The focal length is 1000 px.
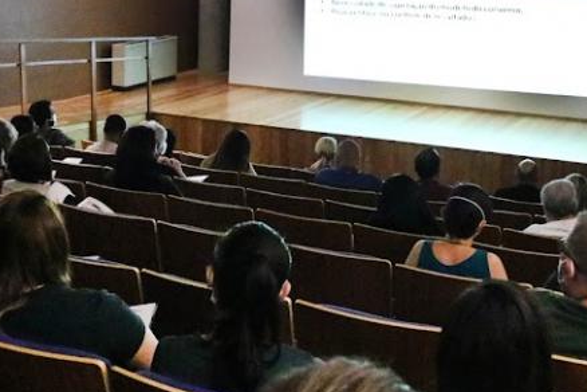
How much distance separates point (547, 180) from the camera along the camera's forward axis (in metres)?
9.03

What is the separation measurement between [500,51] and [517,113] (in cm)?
69

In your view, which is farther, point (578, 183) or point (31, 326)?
point (578, 183)

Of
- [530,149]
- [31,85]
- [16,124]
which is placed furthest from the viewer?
[31,85]

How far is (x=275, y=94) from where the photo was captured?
1206cm

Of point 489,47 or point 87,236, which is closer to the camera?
point 87,236

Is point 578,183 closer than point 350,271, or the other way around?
point 350,271

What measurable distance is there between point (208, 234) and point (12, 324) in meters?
1.45

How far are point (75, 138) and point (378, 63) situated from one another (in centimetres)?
358

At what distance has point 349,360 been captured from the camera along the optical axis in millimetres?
1179

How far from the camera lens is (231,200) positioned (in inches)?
219

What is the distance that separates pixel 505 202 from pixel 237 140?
1.77 m

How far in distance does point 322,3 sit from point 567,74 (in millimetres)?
2861

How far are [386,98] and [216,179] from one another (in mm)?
5603

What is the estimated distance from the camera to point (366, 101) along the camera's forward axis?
11.7 meters

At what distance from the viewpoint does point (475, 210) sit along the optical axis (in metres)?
3.97

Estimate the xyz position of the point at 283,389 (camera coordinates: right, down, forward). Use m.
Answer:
(-0.01, 0.21, 1.10)

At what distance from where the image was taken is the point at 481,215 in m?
4.01

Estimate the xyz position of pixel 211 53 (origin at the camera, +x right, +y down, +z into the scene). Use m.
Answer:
(-1.14, -1.97, 13.84)

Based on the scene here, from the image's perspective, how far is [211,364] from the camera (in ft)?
7.44

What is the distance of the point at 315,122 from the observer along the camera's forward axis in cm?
1036

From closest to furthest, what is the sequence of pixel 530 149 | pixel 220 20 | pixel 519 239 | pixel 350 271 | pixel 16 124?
pixel 350 271, pixel 519 239, pixel 16 124, pixel 530 149, pixel 220 20

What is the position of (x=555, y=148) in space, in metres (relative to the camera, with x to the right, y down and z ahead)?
(2.35, -0.43, 9.47)
